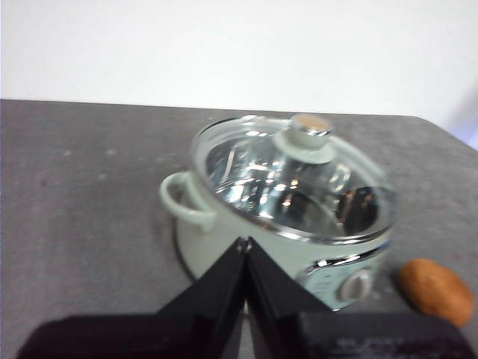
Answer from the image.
how far do my fingers have to go to hit the potato at (436,290), each way
(Unit: mm) Use a full sentence. Answer: The end effector reaches the potato at (436,290) with its fingertips after moving 230 mm right, 195 mm down and 222 mm forward.
